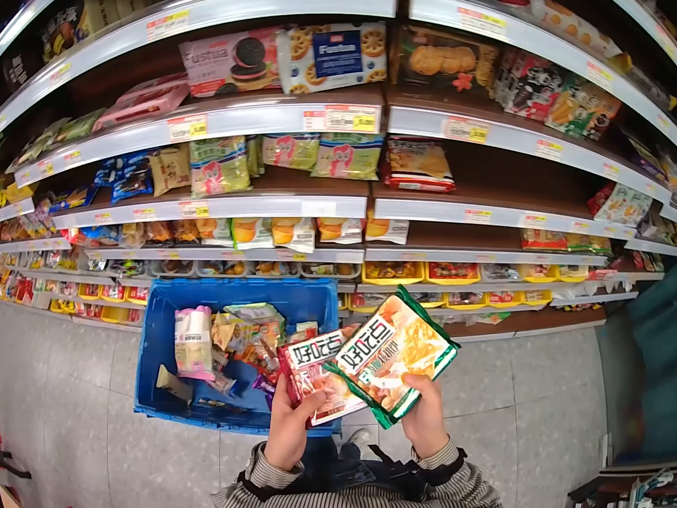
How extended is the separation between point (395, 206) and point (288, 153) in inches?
9.28

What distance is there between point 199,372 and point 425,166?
0.815 metres

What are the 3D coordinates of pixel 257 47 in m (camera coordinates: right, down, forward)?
(-0.120, -0.303, 0.335)

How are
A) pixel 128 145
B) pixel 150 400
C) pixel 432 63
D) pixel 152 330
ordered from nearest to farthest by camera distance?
pixel 432 63
pixel 128 145
pixel 150 400
pixel 152 330

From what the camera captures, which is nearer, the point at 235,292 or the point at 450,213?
the point at 450,213

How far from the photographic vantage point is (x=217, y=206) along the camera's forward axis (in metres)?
0.543

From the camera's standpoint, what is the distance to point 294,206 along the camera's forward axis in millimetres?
546

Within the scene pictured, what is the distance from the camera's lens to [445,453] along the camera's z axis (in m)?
0.315

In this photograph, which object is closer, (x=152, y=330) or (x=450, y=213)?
(x=450, y=213)

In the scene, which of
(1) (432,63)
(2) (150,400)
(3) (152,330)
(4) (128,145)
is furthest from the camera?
(3) (152,330)

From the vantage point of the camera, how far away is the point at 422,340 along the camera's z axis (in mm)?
355

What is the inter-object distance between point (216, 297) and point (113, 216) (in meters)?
0.404

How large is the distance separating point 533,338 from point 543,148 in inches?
56.27

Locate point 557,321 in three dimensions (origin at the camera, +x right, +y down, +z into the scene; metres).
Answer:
(1.316, 0.390, 1.354)

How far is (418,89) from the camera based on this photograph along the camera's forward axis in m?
0.407

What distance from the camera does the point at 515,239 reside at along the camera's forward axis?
697mm

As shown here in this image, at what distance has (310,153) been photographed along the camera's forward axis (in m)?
0.544

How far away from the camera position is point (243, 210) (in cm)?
55.5

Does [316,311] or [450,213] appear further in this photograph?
[316,311]

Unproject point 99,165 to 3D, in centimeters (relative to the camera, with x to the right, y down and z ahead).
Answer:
(-59.7, -22.9, 51.6)

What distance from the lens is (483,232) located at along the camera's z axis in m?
0.696

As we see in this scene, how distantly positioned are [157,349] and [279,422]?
2.032 feet

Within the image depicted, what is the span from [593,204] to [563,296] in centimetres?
64.3
